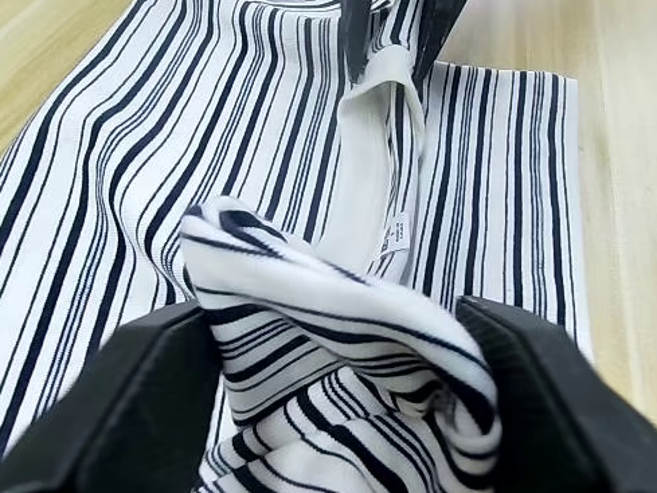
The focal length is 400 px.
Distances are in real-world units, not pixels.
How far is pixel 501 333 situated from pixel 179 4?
0.26m

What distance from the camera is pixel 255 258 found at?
2.86 inches

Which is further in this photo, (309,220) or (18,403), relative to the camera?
(309,220)

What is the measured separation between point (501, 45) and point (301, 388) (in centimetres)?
24.3

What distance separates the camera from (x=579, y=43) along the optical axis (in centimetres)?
25.7

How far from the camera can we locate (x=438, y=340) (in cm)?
6.2

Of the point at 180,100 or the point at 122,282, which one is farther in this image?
the point at 180,100

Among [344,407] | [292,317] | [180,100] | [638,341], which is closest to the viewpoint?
[292,317]

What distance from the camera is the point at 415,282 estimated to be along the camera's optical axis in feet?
0.50

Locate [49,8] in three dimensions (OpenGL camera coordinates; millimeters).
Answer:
(-149, 127, -241)

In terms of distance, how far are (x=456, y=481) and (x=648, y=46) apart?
0.32 m

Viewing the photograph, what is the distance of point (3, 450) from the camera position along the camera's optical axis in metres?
0.12

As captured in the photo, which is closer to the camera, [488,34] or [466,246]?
[466,246]

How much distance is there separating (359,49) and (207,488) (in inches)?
6.71

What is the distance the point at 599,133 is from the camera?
0.693 ft

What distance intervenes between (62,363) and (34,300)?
0.087 ft

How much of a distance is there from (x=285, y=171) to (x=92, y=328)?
0.308 ft

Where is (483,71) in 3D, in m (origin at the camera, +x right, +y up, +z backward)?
(0.085, 0.095, -0.228)

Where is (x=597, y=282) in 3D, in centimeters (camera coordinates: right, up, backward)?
(11.1, -1.5, -16.0)

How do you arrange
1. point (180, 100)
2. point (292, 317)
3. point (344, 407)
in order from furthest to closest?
point (180, 100) → point (344, 407) → point (292, 317)

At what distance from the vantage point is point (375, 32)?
18.5 centimetres

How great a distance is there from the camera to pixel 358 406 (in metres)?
0.10

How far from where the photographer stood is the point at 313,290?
0.07 m
